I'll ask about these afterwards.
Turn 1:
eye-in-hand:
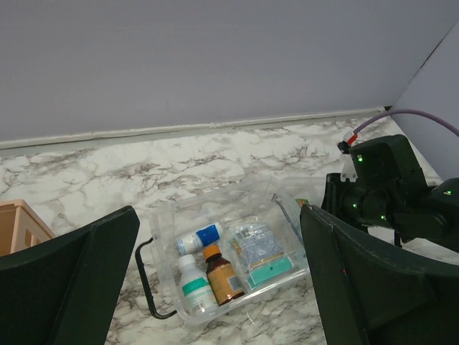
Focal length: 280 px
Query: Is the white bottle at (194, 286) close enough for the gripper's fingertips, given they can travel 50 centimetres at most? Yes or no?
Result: yes
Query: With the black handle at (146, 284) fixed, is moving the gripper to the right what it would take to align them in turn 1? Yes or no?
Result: no
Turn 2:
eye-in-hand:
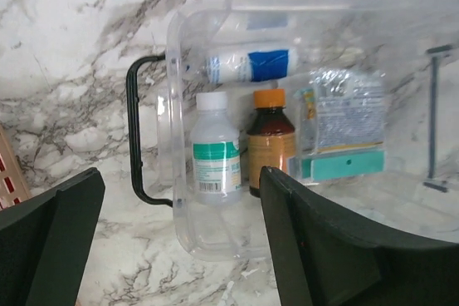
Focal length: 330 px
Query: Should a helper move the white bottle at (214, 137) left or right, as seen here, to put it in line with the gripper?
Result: left
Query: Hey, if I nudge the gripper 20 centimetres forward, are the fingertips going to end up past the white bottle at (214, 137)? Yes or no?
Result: yes
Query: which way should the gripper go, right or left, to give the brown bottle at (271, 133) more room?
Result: left
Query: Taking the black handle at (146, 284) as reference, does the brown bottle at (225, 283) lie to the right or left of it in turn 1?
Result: right
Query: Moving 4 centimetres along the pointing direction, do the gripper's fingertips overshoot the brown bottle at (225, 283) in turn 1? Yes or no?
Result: no
